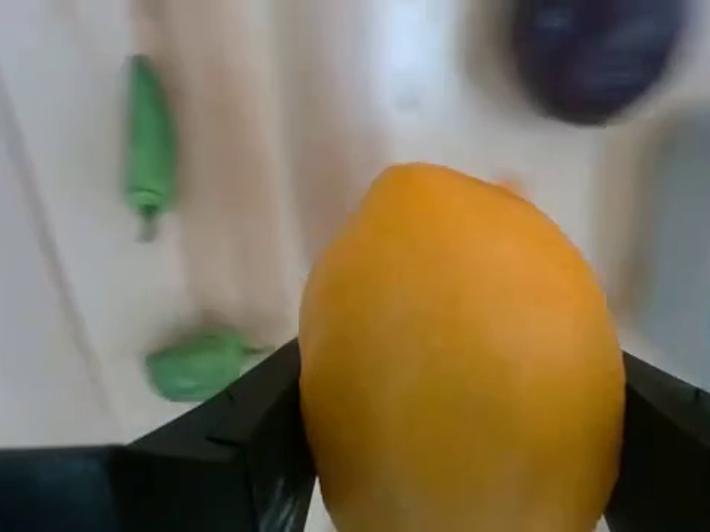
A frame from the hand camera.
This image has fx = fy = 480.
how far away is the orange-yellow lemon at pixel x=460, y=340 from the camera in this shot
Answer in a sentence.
The orange-yellow lemon at pixel x=460, y=340 sits about 0.064 m away.
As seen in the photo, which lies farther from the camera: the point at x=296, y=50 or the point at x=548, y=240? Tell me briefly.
Looks like the point at x=296, y=50.
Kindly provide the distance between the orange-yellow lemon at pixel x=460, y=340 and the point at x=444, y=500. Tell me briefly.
Best guess: 0.025 m.
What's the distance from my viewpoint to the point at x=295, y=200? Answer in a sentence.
That's 0.193 m.
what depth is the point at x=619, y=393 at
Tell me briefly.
Somewhere near 0.071 m.
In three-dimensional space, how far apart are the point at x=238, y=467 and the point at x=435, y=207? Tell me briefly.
0.045 m
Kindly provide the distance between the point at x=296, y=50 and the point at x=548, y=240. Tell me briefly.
Straight line: 0.137 m.
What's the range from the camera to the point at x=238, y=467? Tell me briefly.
Around 0.062 m.
